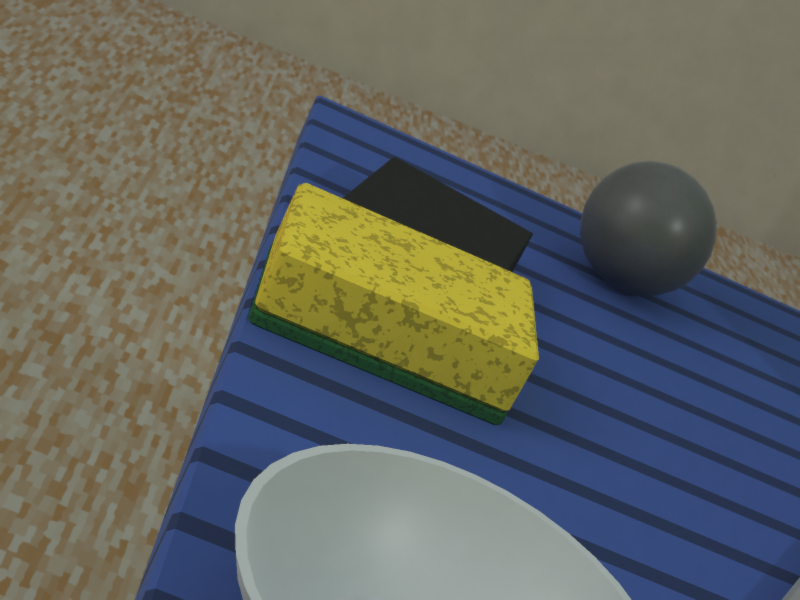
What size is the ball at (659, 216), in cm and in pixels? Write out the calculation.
Real size: about 6.5 cm
Edge pixels: (600, 276), (696, 180)
Size in pixels = sqrt((696 - 600)^2 + (276 - 180)^2) = 136 px
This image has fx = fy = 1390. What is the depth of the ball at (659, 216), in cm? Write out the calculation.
Distance = focal length * real size / size in pixels = 1390 * 6.5 / 136 = 66.4 cm
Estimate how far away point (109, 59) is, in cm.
253.4
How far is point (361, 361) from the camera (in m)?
0.513
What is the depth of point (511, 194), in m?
0.751
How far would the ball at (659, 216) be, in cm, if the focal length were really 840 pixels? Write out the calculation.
Distance = focal length * real size / size in pixels = 840 * 6.5 / 136 = 40.1 cm
